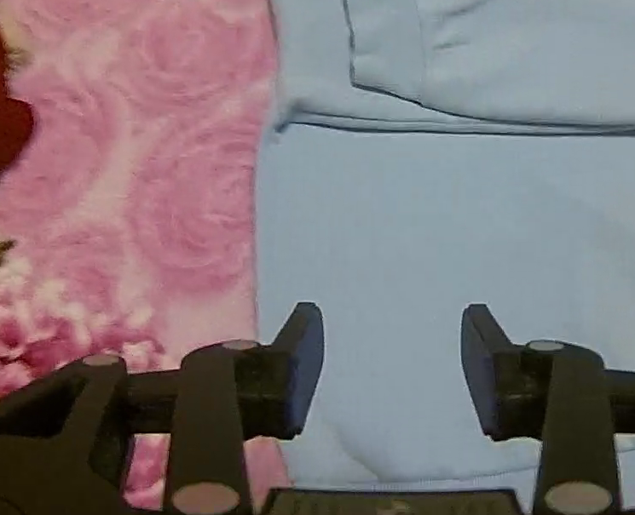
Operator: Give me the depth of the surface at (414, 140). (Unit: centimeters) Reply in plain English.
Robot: 40.9 centimeters from the camera.
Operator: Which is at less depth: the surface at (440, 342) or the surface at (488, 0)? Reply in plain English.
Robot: The surface at (440, 342) is closer.
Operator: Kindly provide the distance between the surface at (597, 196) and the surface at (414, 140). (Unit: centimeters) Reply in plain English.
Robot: Approximately 12.9 centimeters.
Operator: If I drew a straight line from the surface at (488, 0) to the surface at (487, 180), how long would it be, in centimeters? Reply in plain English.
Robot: 14.6 centimeters
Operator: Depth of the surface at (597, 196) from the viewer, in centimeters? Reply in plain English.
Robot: It's roughly 38.8 centimeters from the lens.
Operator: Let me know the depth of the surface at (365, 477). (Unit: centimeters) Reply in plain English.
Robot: 34.4 centimeters from the camera.
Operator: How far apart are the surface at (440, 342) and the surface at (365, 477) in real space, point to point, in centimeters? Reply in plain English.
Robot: ~9.1 centimeters
